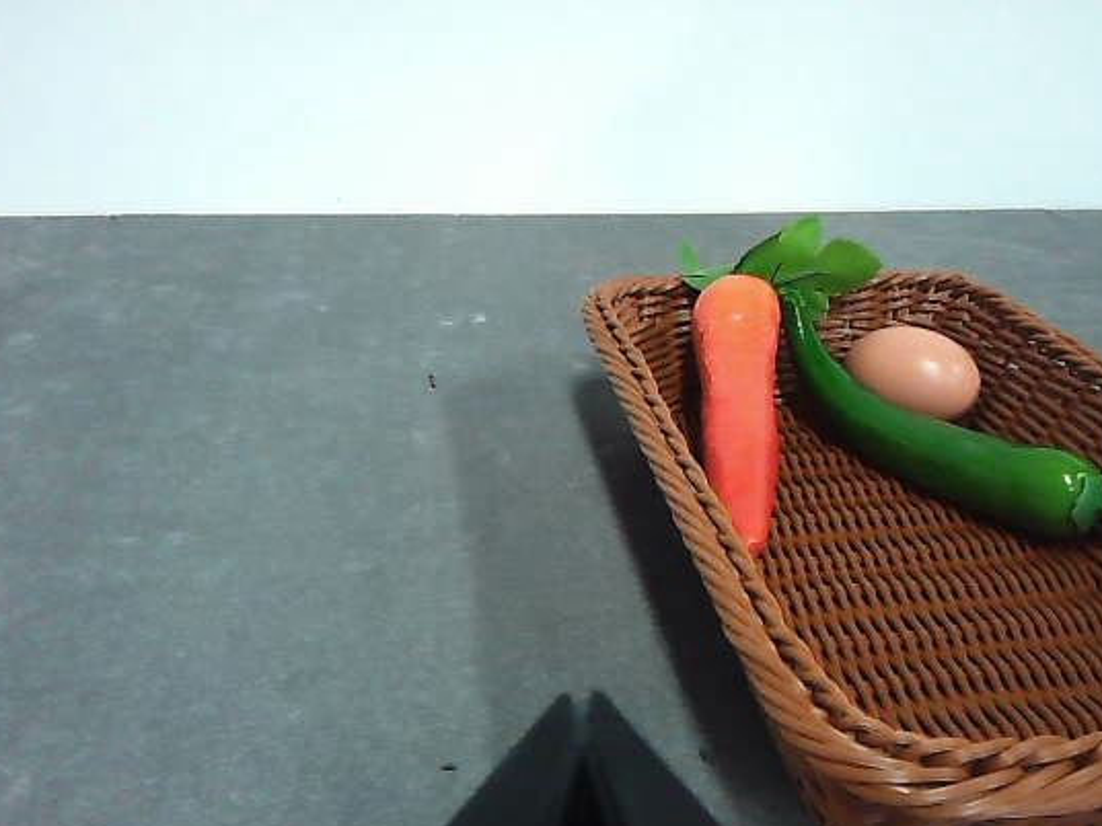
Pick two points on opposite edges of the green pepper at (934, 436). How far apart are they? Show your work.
Real span ≈ 14.4 cm
Opposite edges: (794, 356), (1090, 525)
Span in the image = √((1090 − 794)² + (525 − 356)²) = 341 px
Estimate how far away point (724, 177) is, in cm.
75.0
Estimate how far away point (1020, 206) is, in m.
0.805
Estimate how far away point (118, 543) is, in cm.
35.8
